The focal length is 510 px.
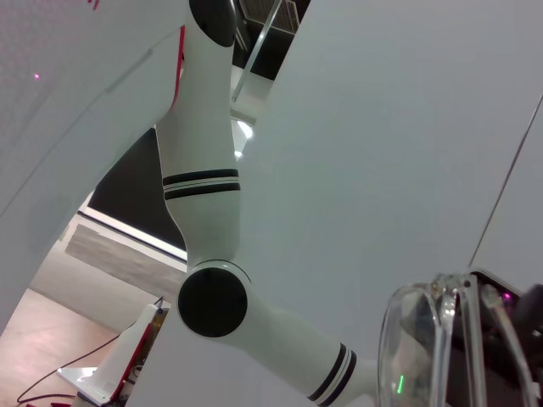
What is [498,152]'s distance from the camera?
69.1cm

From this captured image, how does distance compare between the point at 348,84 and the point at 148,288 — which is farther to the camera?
the point at 148,288

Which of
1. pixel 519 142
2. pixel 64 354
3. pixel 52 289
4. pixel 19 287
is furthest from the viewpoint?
pixel 52 289

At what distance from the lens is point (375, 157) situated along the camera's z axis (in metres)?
0.717

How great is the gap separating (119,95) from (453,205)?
1.678 feet

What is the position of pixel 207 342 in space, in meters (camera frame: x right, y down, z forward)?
(-0.098, 0.194, 0.724)

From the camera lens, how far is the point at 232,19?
40.4cm

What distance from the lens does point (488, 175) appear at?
68.8cm

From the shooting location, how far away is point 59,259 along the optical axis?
3.405 meters

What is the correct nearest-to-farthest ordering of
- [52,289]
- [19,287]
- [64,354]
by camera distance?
1. [19,287]
2. [64,354]
3. [52,289]

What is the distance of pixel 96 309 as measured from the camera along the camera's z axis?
3.038 meters

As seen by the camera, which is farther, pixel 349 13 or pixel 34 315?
pixel 34 315

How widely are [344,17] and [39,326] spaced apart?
236.4cm

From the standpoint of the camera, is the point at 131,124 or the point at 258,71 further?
the point at 258,71

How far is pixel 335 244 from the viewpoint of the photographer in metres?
0.710

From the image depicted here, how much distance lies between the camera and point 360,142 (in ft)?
2.373

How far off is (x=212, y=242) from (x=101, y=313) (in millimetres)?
2815

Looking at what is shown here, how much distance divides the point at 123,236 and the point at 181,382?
9.811 feet

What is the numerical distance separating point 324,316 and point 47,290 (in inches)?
111.66

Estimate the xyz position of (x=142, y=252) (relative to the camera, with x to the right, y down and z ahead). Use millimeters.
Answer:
(-913, 321, 3498)

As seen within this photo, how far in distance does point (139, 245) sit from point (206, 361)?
2.934m

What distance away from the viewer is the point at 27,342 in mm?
2329

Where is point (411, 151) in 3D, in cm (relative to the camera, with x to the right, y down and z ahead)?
(18.5, -7.4, 71.0)
